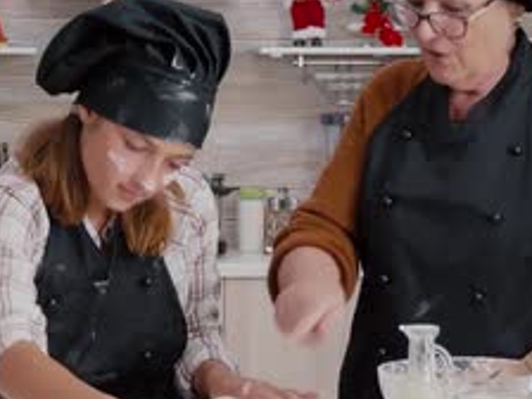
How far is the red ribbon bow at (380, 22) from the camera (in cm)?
544.5
